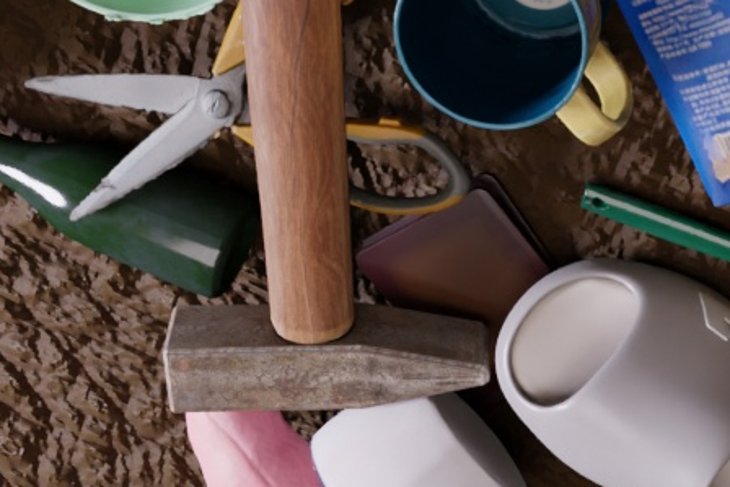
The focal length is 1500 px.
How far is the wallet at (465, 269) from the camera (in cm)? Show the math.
Edge pixels: (377, 296), (517, 210)
Physical size: about 8.5 cm
Size in the image = sqrt((517 - 377)^2 + (296 - 210)^2) = 164 px
Distance = focal length * physical size / size in the image = 1500 * 8.5 / 164 = 77.7 cm
